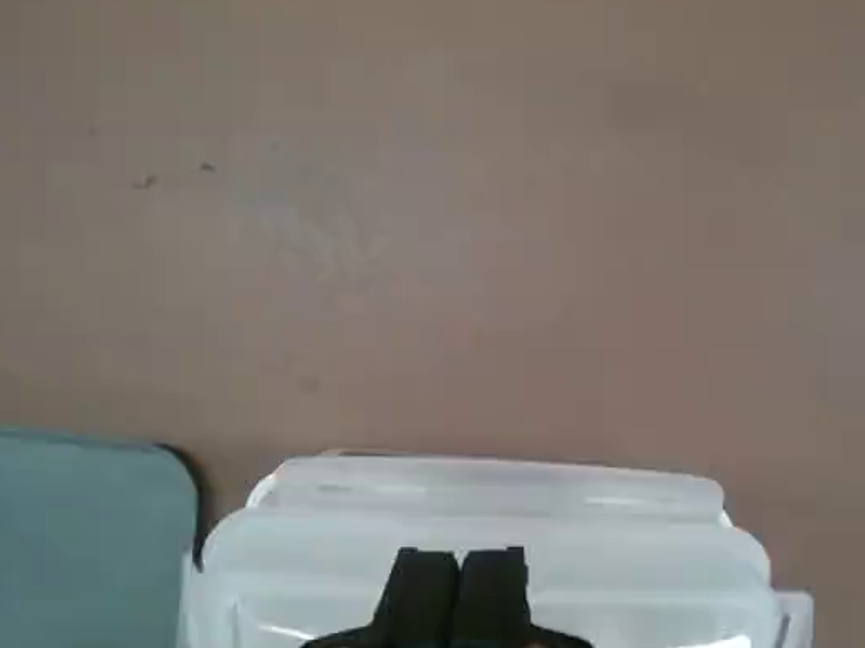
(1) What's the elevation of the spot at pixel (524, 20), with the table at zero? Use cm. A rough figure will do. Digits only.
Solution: 0
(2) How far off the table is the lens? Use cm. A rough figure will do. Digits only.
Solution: 38
